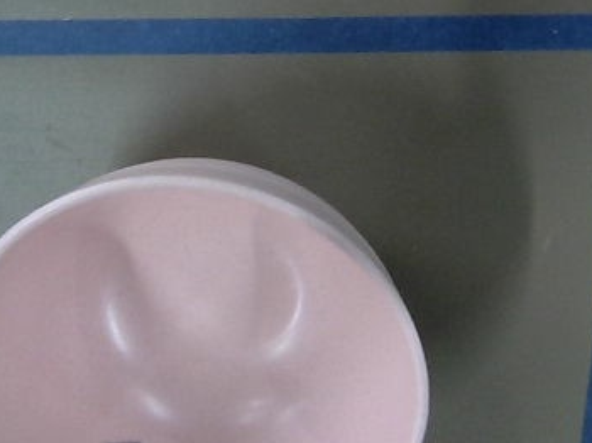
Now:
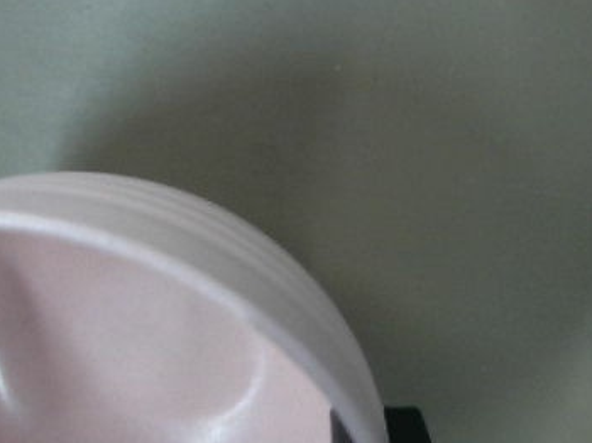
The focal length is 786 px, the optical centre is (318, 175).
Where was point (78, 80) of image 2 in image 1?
out of view
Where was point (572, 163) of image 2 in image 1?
out of view
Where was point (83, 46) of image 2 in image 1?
out of view
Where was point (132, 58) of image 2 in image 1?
out of view
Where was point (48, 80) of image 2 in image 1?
out of view
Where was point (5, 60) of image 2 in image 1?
out of view
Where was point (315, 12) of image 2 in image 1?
out of view
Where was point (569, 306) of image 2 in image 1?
out of view
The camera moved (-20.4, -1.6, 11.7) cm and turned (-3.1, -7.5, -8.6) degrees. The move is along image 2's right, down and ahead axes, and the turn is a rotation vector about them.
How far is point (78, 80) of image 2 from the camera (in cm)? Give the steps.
Same point in image 1: out of view, so can't triangulate
Estimated depth ≈ 17.0 cm
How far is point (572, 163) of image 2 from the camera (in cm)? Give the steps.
Same point in image 1: out of view, so can't triangulate
Estimated depth ≈ 15.3 cm
